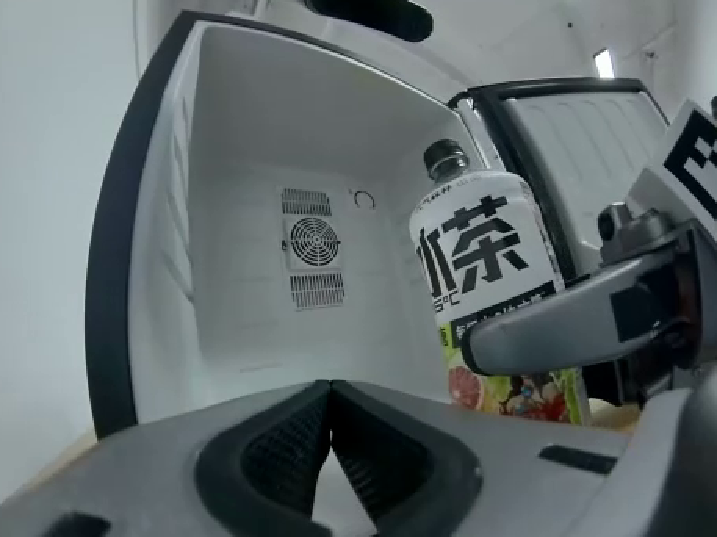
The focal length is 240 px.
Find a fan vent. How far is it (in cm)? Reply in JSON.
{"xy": [310, 245], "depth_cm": 36.3}
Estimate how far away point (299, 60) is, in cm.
21.6
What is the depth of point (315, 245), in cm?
36.7
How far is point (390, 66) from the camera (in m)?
2.481
